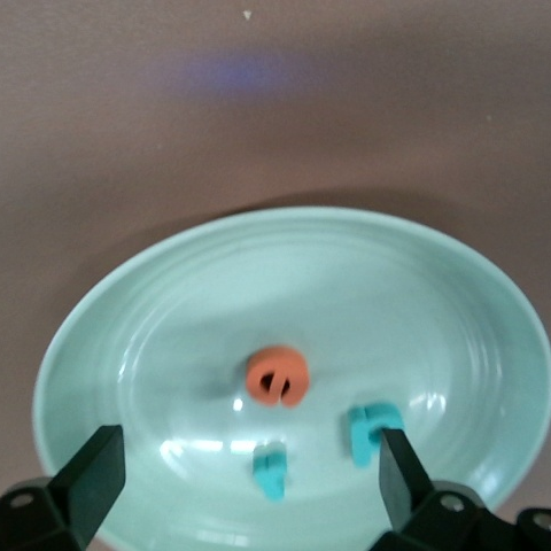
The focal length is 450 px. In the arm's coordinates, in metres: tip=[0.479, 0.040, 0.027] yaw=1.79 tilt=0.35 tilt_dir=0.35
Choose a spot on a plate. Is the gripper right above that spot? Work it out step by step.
Plate: at (401, 318)
Going straight down, the gripper lands at: (255, 404)
Error right in the image ≈ 0.058 m
Error up in the image ≈ 0.034 m
Image right, in the arm's axes = (cos(yaw), sin(yaw)) = (cos(1.79), sin(1.79)) = (-0.217, 0.976)
Image up, in the arm's axes = (-sin(yaw), cos(yaw)) = (-0.976, -0.217)
Move = error right × image right + error up × image up = 0.058 × (-0.217, 0.976) + 0.034 × (-0.976, -0.217) = (-0.046, 0.049) m
Target = tip + move = (0.479, 0.040) + (-0.046, 0.049) = (0.433, 0.089) m
Distance to move = √((-0.046)² + 0.049²) = 0.067 m
Lined up (within 0.02 m)? 0.067 ≥ 0.02, so no
